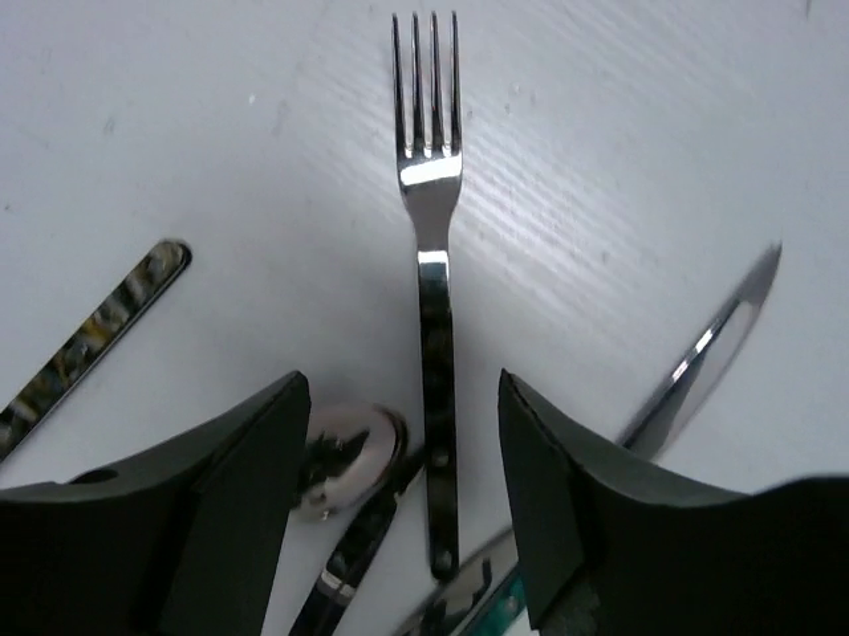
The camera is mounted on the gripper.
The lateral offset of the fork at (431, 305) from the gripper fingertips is 0.9 centimeters to the right.
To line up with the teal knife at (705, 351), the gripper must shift right.
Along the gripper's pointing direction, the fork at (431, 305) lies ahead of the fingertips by 4.8 centimeters.
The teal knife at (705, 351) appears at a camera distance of 20.4 centimeters.
